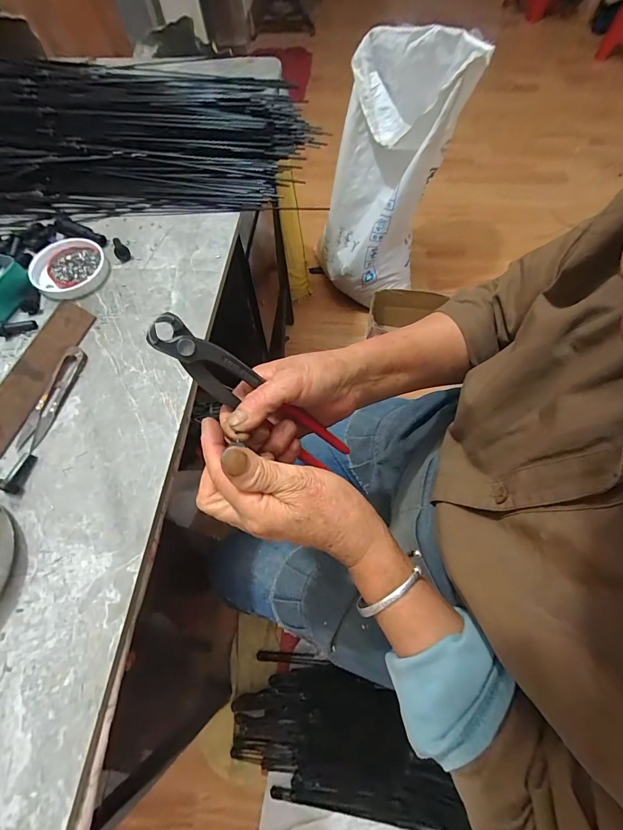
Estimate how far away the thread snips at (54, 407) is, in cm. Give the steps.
Endpoints: (79, 347), (17, 454)
True size ≈ 12.8 cm
Size in pixels = √((79 − 17)² + (454 − 347)²) = 124 px
Focal length ≈ 360 px
Distance = focal length × true size ÷ size in pixels = 360 × 12.8 ÷ 124 = 37.2 cm
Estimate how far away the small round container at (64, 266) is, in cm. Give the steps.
Endpoints: (27, 270), (110, 269)
True size ≈ 10.3 cm
Size in pixels = √((110 − 27)² + (270 − 269)²) = 83 px
Distance = focal length × true size ÷ size in pixels = 360 × 10.3 ÷ 83 = 44.7 cm
